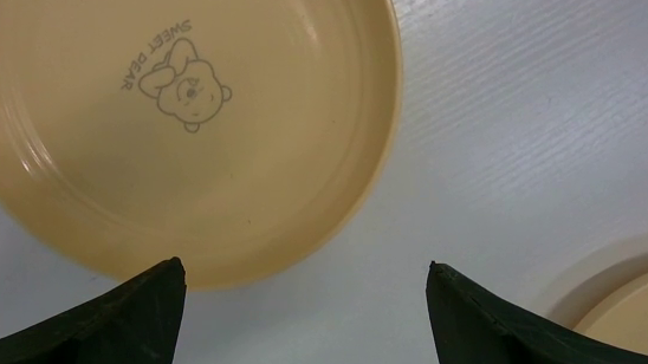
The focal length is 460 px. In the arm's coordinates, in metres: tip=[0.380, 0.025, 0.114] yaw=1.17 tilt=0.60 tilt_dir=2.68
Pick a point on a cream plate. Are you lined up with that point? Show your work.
Cream plate: pixel (166, 95)
Spot straight below the gripper: (308, 204)
Error right in the picture ≈ -0.066 m
Error up in the picture ≈ 0.054 m
Picture right, in the arm's axes = (cos(yaw), sin(yaw)) = (cos(1.17), sin(1.17)) = (0.390, 0.921)
Picture up, in the arm's axes = (-sin(yaw), cos(yaw)) = (-0.921, 0.390)
Move = error right × picture right + error up × picture up = -0.066 × (0.390, 0.921) + 0.054 × (-0.921, 0.390) = (-0.075, -0.040) m
New position = tip + move = (0.380, 0.025) + (-0.075, -0.040) = (0.305, -0.015) m
Distance to move = √((-0.075)² + (-0.040)²) = 0.085 m
Lined up (within 0.02 m)? 0.085 ≥ 0.02, so no
